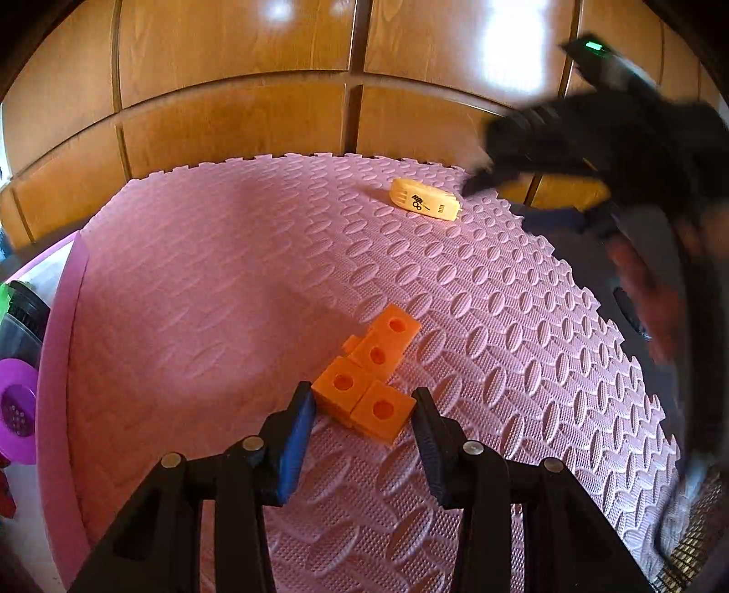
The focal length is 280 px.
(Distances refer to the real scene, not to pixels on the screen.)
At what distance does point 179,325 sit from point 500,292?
0.735 feet

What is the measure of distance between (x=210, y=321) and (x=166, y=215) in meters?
0.173

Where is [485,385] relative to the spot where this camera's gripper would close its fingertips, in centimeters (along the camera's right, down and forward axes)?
(6.8, 0.2, 1.1)

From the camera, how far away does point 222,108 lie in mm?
280

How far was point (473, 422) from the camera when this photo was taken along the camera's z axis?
0.414 ft

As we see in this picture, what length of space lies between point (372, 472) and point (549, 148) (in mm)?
159

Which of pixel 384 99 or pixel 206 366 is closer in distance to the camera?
pixel 206 366

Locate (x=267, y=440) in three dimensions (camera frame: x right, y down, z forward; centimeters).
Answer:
(-3.0, 3.8, 7.7)

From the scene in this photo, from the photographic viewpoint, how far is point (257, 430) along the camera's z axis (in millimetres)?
111

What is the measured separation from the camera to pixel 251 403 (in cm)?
11.9

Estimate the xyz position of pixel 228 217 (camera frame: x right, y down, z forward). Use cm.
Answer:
(-12.3, -9.3, 22.4)

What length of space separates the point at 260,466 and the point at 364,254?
16.7 cm

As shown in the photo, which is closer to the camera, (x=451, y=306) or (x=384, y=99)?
(x=451, y=306)

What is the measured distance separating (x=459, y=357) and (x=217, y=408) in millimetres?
131

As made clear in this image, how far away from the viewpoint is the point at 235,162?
33.0cm

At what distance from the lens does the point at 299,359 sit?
0.140 m

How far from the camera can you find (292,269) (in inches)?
7.28

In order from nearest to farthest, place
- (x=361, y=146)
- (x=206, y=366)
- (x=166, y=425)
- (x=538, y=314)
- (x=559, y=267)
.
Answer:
(x=166, y=425) < (x=206, y=366) < (x=538, y=314) < (x=559, y=267) < (x=361, y=146)

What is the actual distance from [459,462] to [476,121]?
0.494m

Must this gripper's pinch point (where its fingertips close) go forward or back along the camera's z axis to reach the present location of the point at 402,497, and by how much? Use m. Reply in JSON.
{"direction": "back", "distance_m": 0.031}

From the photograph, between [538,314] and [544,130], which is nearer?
[544,130]

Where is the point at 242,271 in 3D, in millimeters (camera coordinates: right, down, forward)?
(-83, -32, 178)

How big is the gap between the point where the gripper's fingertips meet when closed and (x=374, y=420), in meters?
0.031

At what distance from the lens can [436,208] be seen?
25.0 centimetres

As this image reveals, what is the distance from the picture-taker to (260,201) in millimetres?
247

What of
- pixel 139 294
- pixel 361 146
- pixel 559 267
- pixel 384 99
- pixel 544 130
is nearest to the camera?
pixel 544 130

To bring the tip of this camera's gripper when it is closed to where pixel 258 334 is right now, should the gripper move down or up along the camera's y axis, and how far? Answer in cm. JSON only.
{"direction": "up", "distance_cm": 2.6}
